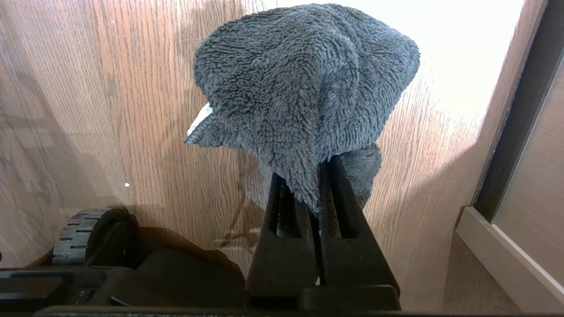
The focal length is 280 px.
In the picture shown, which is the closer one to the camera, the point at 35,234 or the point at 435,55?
the point at 435,55

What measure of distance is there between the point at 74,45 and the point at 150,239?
0.374 meters

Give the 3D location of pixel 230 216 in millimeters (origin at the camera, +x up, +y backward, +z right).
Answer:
(-109, -558, -103)

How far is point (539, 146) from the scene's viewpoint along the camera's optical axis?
472 millimetres

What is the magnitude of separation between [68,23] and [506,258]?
0.822 m

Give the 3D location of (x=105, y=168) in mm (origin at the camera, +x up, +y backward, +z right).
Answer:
(-15, -515, -322)

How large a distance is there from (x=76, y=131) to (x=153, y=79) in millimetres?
174

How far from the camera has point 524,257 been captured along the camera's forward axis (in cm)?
49.5

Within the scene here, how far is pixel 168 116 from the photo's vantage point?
18.56 inches

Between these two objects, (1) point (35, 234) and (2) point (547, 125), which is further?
(1) point (35, 234)

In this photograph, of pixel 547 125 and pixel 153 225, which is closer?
pixel 547 125

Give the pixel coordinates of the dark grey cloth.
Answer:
(304, 83)

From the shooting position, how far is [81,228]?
45.1cm

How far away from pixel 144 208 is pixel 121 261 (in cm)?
10.1

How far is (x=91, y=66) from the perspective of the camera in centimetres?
43.8

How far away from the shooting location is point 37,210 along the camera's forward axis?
1.828 ft

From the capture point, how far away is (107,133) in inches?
19.10

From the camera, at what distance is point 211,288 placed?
0.509 meters
